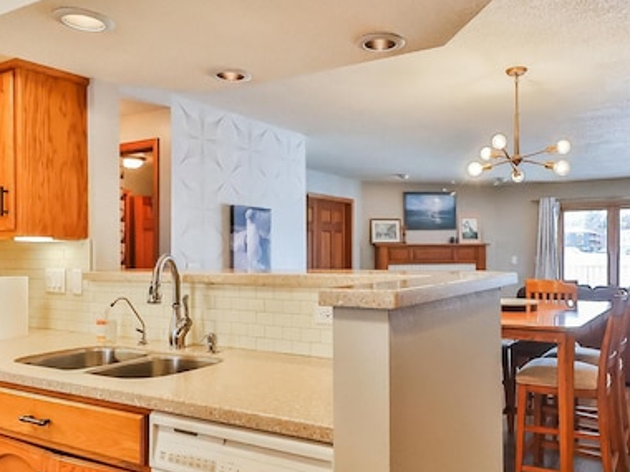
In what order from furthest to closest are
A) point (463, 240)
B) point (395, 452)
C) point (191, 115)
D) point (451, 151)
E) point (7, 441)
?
1. point (463, 240)
2. point (451, 151)
3. point (191, 115)
4. point (7, 441)
5. point (395, 452)

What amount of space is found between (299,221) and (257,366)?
3.37 meters

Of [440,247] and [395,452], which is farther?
[440,247]

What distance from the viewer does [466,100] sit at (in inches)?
158

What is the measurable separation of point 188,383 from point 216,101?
9.64ft

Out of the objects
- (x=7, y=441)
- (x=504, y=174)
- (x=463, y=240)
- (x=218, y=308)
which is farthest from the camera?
(x=463, y=240)

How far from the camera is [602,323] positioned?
3.78 metres

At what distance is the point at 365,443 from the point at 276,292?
1002 mm

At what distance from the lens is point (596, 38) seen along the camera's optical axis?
2.80 metres

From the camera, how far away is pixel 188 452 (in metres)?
1.34

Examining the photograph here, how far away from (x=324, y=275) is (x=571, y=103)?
3.10 meters

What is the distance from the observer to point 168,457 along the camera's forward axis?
1381 millimetres

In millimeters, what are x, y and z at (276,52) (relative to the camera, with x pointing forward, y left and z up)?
(2031, 133, 668)

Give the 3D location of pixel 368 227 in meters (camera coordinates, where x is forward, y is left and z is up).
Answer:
(8.67, -0.89, 0.13)

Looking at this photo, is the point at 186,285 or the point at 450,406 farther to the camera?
the point at 186,285

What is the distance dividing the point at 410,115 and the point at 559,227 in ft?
16.1

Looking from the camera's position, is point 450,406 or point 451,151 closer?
point 450,406

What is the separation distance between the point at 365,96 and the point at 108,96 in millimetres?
1852

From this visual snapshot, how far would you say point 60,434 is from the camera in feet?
5.28

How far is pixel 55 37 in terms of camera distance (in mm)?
2047

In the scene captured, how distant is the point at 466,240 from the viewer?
8618 millimetres

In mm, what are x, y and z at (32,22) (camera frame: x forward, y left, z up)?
(1925, 916, 697)

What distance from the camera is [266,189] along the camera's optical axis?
184 inches
